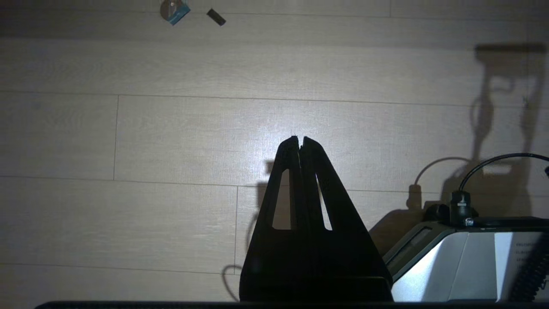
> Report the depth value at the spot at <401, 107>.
~62.6 cm
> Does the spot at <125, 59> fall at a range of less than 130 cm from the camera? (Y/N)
Y
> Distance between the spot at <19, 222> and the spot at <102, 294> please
~25.8 cm
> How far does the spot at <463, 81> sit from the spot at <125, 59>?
~77.1 cm
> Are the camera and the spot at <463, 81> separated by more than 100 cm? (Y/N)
N
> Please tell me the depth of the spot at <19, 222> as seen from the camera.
~64.2 cm
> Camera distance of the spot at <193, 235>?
~62.4 cm
